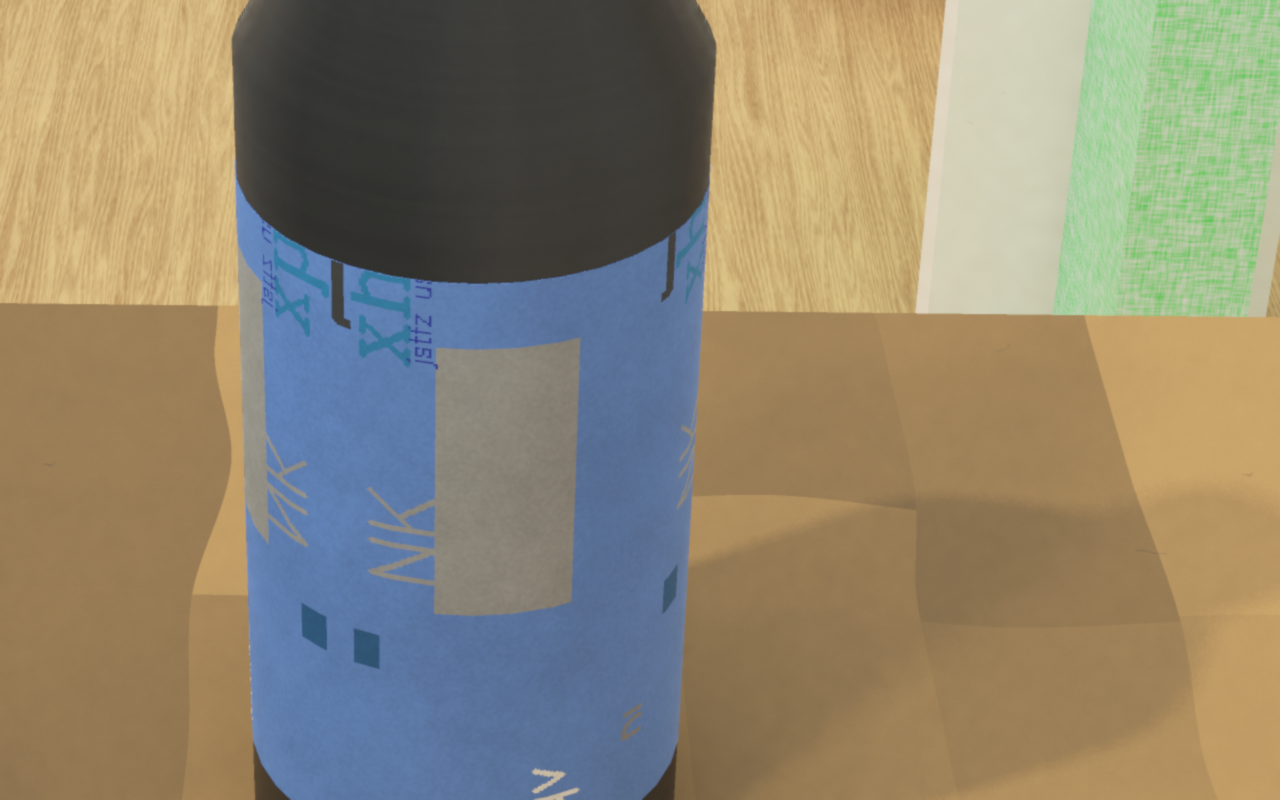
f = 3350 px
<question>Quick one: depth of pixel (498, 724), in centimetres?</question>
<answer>49.9 cm</answer>
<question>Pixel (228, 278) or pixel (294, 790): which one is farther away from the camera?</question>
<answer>pixel (228, 278)</answer>
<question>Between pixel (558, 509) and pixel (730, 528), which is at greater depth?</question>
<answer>pixel (730, 528)</answer>
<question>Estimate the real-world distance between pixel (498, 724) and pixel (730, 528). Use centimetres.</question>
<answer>12.4 cm</answer>
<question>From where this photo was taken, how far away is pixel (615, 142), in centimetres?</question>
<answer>45.2 cm</answer>
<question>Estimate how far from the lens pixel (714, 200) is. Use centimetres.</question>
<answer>243.4 cm</answer>
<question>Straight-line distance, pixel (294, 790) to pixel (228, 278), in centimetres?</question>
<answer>181.7 cm</answer>
